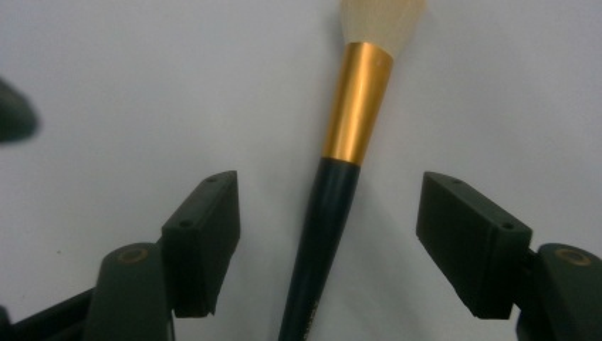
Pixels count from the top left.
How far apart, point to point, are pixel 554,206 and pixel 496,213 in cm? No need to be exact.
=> 10
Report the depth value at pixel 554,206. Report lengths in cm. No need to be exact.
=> 14
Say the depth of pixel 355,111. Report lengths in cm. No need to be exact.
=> 12
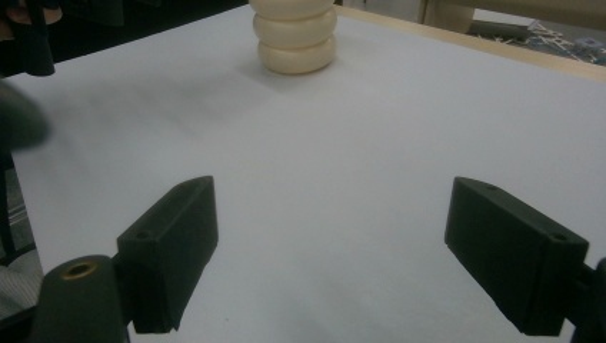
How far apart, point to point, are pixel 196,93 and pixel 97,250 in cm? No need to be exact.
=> 21
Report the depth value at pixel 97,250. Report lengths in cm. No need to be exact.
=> 22
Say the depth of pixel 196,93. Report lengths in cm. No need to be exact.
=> 37
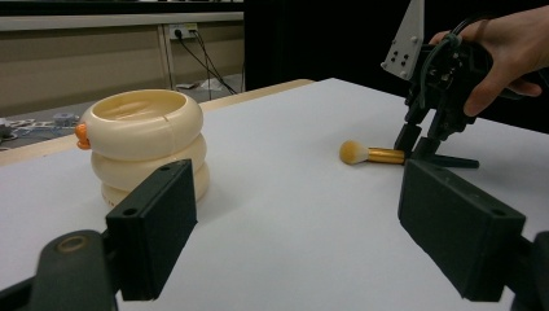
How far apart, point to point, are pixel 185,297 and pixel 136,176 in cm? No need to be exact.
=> 10
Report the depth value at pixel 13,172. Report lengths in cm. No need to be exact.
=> 32
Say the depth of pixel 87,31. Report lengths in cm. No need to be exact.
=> 137
